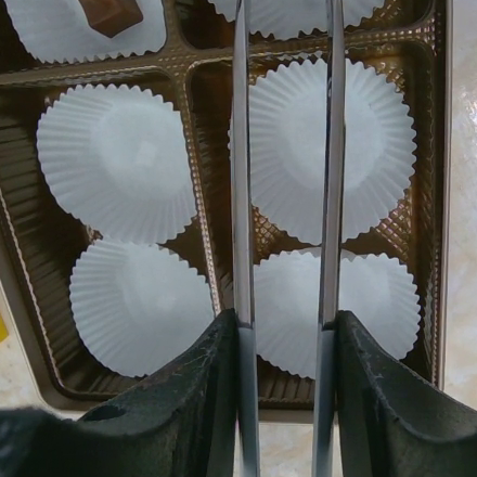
Query: As seen from the wrist camera, should the brown chocolate cube seen at (113, 22) be pushed left or right so that it lines up with the gripper?
Result: right
Query: Does the gripper undershoot the brown chocolate cube seen at (113, 22) with its fingertips when it advances 0.06 m in its pointing direction?
Result: yes
